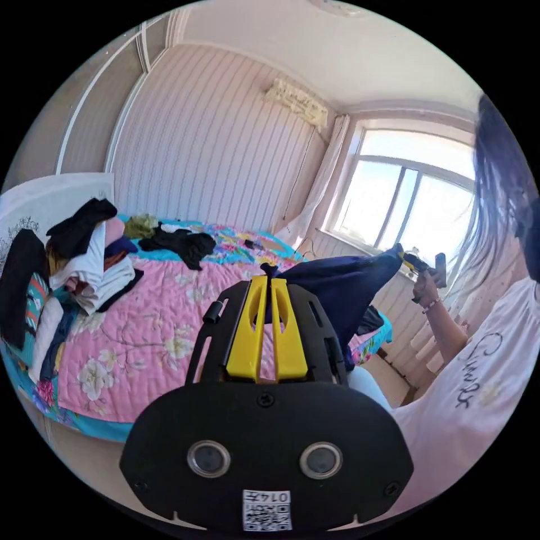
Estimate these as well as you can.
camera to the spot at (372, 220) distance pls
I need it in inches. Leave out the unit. 75.1
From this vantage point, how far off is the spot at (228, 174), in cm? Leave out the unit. 184.5
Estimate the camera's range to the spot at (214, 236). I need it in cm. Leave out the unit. 159.6
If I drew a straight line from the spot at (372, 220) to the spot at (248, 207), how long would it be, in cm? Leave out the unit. 181.1
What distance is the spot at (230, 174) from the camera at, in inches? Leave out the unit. 73.0
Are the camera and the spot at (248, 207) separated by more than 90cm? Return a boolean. True
